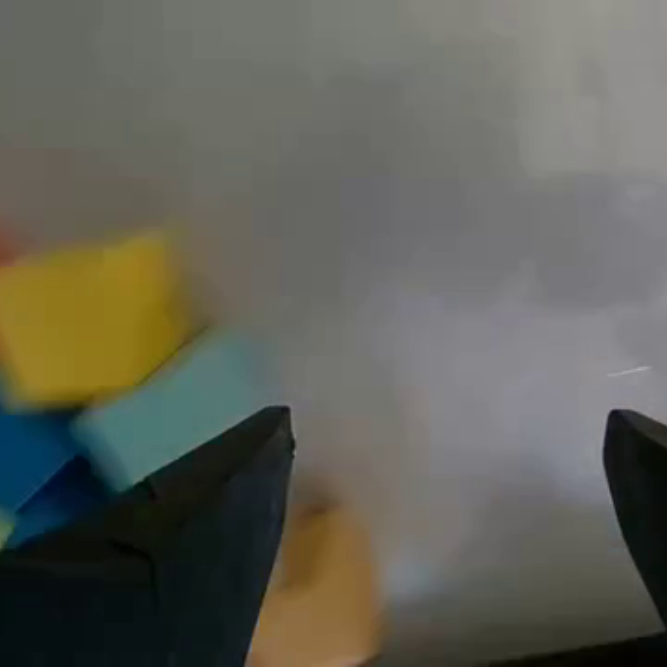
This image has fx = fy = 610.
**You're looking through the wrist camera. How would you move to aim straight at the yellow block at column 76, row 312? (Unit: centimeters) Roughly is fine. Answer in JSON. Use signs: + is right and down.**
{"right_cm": -8, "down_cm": -1}

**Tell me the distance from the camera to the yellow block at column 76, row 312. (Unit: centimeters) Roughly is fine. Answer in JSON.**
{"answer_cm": 13}

